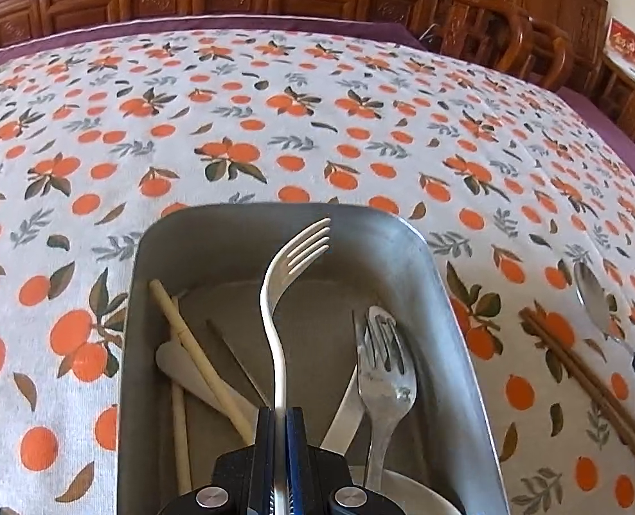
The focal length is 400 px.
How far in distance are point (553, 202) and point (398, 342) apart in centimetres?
27.7

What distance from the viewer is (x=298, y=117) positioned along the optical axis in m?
0.343

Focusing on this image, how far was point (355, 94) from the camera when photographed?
1.320 ft

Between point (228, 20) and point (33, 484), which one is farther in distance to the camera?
point (228, 20)

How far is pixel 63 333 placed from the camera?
0.558 ft

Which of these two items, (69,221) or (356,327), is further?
(69,221)

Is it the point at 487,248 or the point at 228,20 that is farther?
the point at 228,20

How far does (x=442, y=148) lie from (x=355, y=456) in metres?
0.296

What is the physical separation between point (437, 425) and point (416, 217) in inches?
6.18

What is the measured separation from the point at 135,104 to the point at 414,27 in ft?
3.567

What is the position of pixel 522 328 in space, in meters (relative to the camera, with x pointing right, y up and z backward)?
(0.131, -0.040, -0.225)

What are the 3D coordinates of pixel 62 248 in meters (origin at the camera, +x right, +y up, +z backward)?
(-0.154, 0.011, -0.206)

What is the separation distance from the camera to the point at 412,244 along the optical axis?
179 mm

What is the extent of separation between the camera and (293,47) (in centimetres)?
48.7

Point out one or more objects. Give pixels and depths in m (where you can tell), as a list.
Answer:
- orange-print tablecloth (24, 205): 0.227 m
- pale flat spoon (178, 366): 0.158 m
- metal fork (384, 372): 0.155 m
- open grey metal bin (434, 340): 0.162 m
- cream plastic fork (278, 375)

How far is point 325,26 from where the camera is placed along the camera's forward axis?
981 millimetres

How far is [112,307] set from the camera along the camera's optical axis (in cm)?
18.5

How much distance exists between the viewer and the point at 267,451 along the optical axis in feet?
0.299
